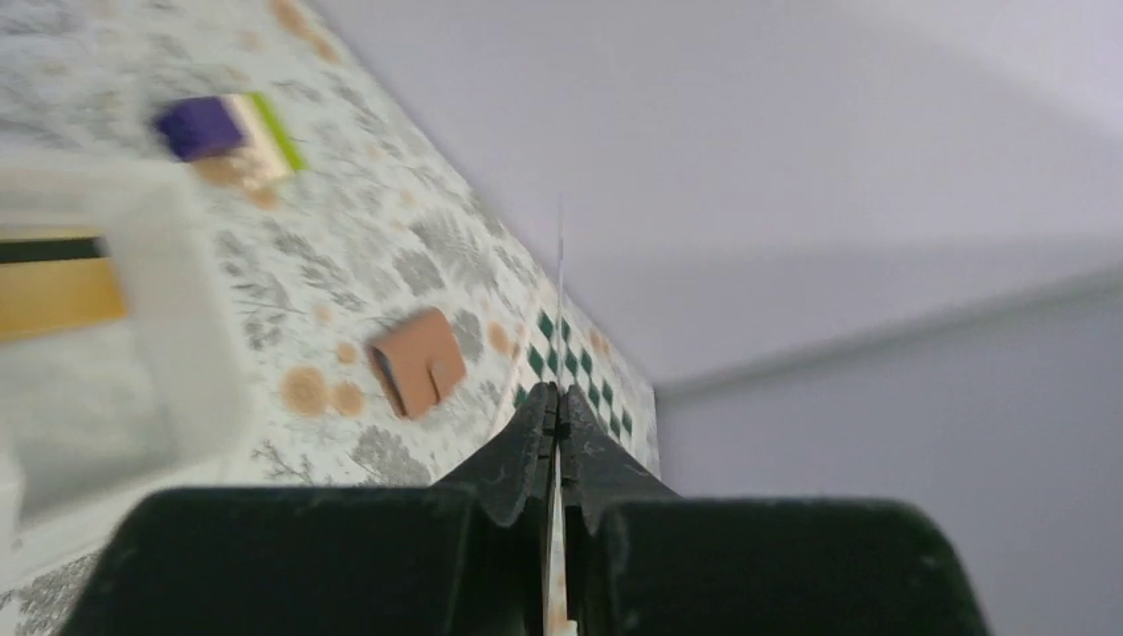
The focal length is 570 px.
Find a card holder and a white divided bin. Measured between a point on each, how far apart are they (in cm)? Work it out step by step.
Card holder: at (419, 367), depth ≈ 51.9 cm
White divided bin: at (126, 394), depth ≈ 31.6 cm
Difference in the image plane ≈ 11.4 cm
Depth difference = 51.9 - 31.6 = 20.3 cm
Distance = √(difference in the image plane² + depth difference²) = √(11.4² + 20.3²) = 23.3 cm
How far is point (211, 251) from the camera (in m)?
0.306
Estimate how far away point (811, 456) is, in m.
0.944
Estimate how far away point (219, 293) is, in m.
0.304
